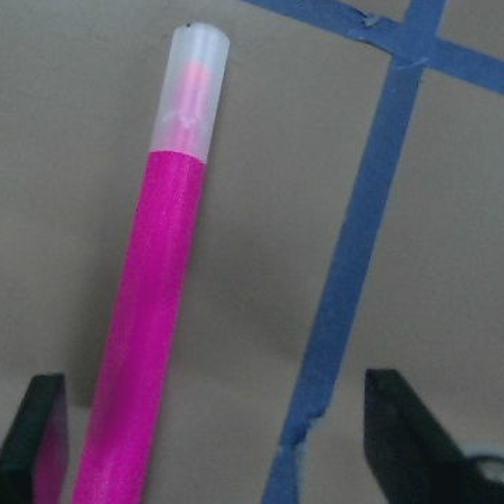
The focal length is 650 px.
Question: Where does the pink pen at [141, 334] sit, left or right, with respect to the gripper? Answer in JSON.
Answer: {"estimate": "left"}

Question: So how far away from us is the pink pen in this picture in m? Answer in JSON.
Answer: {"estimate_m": 0.157}

